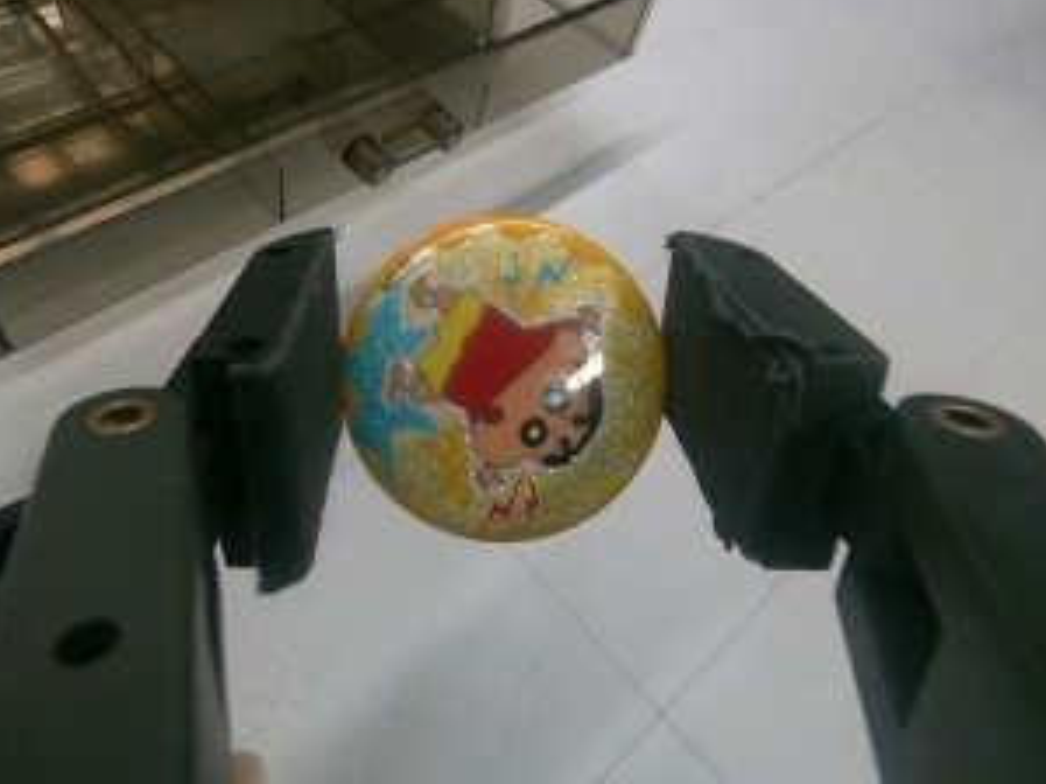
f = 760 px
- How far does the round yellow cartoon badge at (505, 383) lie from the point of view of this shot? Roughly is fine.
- 9 centimeters
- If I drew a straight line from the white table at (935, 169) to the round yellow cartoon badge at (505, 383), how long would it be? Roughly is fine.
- 30 centimeters
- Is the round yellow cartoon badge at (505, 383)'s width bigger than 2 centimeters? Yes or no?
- Yes
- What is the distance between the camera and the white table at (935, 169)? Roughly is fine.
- 31 centimeters
